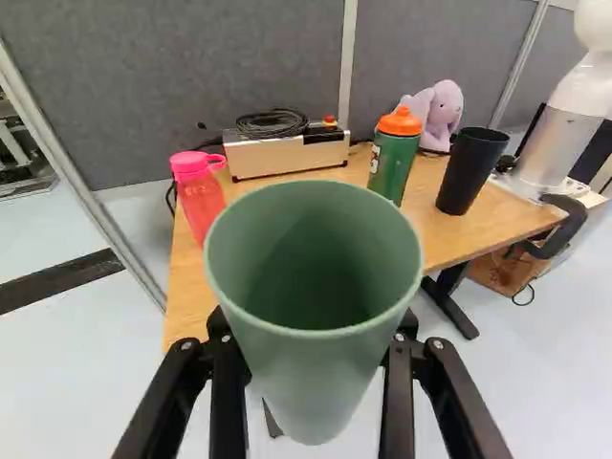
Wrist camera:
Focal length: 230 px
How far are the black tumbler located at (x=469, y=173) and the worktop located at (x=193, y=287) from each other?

Roughly 56.0 centimetres.

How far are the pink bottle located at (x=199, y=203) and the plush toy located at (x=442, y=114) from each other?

Roughly 76.0 centimetres.

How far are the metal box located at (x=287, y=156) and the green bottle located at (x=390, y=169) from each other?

Roughly 34.3 centimetres.

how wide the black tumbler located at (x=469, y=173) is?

Probably around 8.3 centimetres.

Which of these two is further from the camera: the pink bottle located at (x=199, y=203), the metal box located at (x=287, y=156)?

The metal box is further.

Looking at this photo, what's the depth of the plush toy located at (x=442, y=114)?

Its depth is about 71.0 centimetres.

